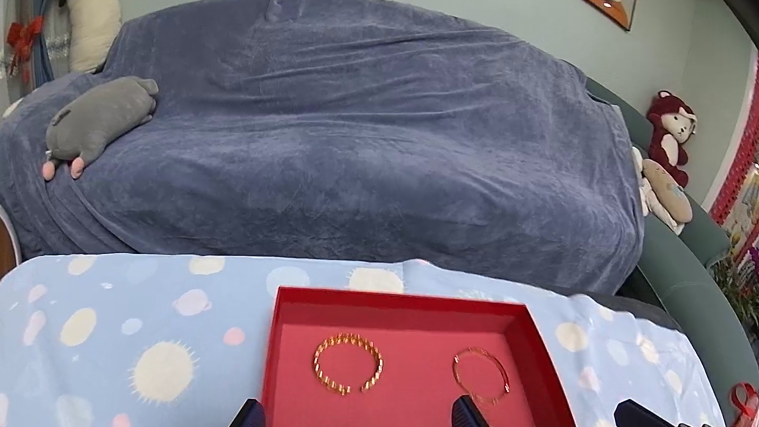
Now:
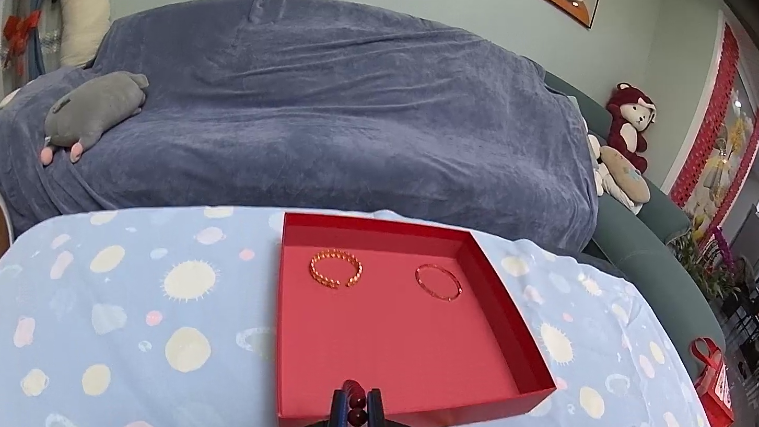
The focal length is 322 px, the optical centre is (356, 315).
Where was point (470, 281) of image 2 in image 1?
[520, 369]
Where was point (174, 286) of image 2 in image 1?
[145, 379]
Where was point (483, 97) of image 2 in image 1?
[525, 105]
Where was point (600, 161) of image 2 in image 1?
[643, 176]
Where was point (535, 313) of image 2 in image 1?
[590, 408]
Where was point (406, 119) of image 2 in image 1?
[441, 129]
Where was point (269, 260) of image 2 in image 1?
[261, 346]
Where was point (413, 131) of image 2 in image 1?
[449, 143]
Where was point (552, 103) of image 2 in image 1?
[597, 112]
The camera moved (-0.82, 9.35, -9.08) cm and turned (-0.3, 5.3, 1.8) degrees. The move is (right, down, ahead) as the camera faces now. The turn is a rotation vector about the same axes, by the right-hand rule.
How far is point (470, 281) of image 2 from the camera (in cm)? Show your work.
In image 1: (520, 369)
Lens distortion: too large to triangulate
Depth by eye: about 39.6 cm
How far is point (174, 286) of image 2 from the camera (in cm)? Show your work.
In image 1: (145, 379)
Lens distortion: too large to triangulate
Depth by eye: about 30.9 cm
